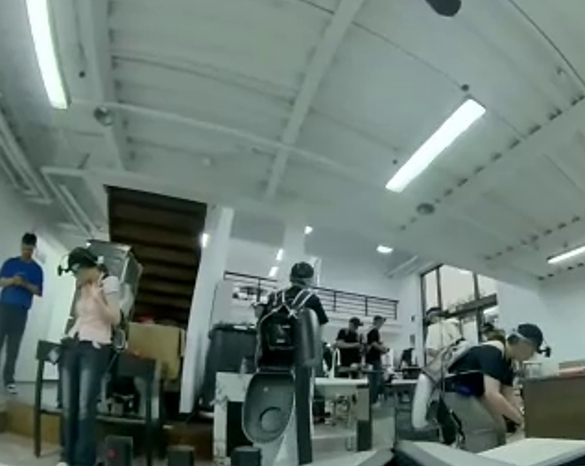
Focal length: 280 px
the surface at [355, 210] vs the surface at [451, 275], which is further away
The surface at [451, 275].
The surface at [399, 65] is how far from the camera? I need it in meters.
1.93m.
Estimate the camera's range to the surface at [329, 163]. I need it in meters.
2.70m.
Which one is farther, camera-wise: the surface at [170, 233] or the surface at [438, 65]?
The surface at [170, 233].
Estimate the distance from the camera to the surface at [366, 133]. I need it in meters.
2.57m.
